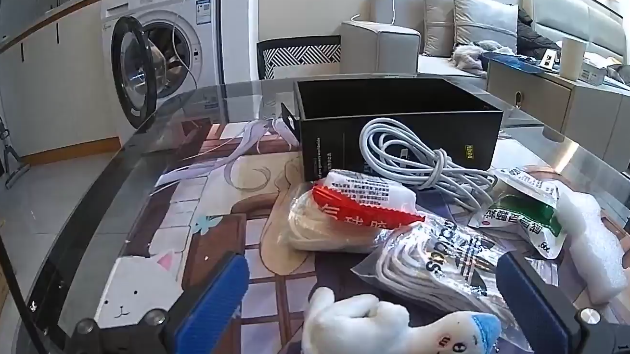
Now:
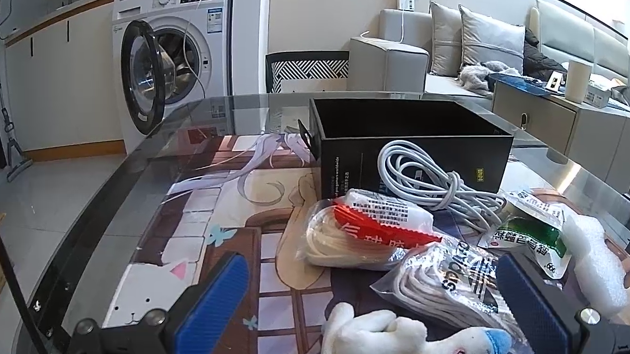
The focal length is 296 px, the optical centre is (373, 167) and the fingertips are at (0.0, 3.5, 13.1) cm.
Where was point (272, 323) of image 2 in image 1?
[255, 311]
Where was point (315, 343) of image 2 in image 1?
[298, 330]
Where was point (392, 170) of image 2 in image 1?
[374, 149]
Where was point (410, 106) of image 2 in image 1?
[394, 84]
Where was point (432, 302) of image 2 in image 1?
[417, 285]
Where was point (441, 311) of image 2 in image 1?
[427, 294]
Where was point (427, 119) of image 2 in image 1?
[412, 96]
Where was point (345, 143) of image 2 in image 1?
[326, 123]
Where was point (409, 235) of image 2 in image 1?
[391, 215]
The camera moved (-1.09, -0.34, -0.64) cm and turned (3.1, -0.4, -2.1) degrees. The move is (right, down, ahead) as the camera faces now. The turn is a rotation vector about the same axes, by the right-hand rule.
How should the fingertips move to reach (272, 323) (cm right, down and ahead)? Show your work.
Same point in image 1: (255, 311)
Lens distortion: too large to triangulate
Depth ≈ 14.8 cm
Right of the camera ≈ -5.9 cm
Down from the camera ≈ 9.1 cm
From the fingertips = (right, down, depth) - fingertips = (-5.9, 9.1, 14.8) - (0.0, 3.5, 13.1) = (-5.9, 5.6, 1.7) cm
Between the fingers? no
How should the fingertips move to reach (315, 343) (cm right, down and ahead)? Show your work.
Same point in image 1: (298, 330)
Lens distortion: too large to triangulate
Depth ≈ 14.1 cm
Right of the camera ≈ -3.2 cm
Down from the camera ≈ 9.8 cm
From the fingertips = (right, down, depth) - fingertips = (-3.2, 9.8, 14.1) - (0.0, 3.5, 13.1) = (-3.2, 6.3, 1.0) cm
Between the fingers? no
